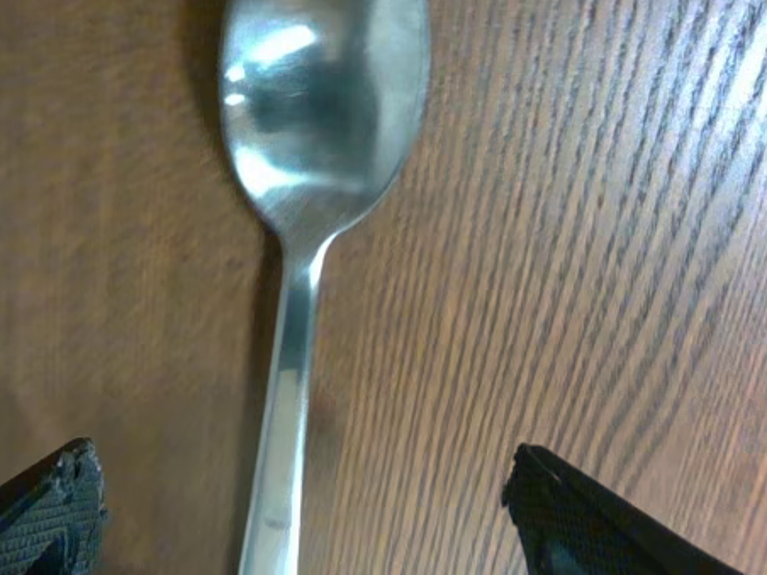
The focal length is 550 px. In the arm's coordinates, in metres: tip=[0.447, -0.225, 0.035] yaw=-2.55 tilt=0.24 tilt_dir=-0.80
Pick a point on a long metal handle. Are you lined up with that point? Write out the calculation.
Long metal handle: pixel (265, 508)
Spot straight below the gripper: (312, 373)
Offset right in the picture ≈ -0.013 m
Offset up in the picture ≈ -0.039 m
Picture right, in the arm's axes = (cos(yaw), sin(yaw)) = (cos(-2.55), sin(-2.55)) = (-0.830, -0.558)
Picture up, in the arm's axes = (-sin(yaw), cos(yaw)) = (0.558, -0.830)
Move = offset right × picture right + offset up × picture up = -0.013 × (-0.830, -0.558) + (-0.039) × (0.558, -0.830) = (-0.011, 0.040) m
Goal = tip + move = (0.447, -0.225) + (-0.011, 0.040) = (0.436, -0.185) m
Distance to move = √((-0.011)² + 0.040²) = 0.041 m
Lined up (within 0.02 m)? 0.041 ≥ 0.02, so no
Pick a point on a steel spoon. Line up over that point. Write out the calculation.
Steel spoon: pixel (326, 46)
Spot straight below the gripper: (312, 373)
Offset right in the picture ≈ 0.003 m
Offset up in the picture ≈ 0.075 m
Picture right, in the arm's axes = (cos(yaw), sin(yaw)) = (cos(-2.55), sin(-2.55)) = (-0.830, -0.558)
Picture up, in the arm's axes = (-sin(yaw), cos(yaw)) = (0.558, -0.830)
Move = offset right × picture right + offset up × picture up = 0.003 × (-0.830, -0.558) + 0.075 × (0.558, -0.830) = (0.039, -0.064) m
Goal = tip + move = (0.447, -0.225) + (0.039, -0.064) = (0.486, -0.289) m
Distance to move = √(0.039² + (-0.064)²) = 0.075 m
Lined up already (within 0.02 m)? 0.075 ≥ 0.02, so no
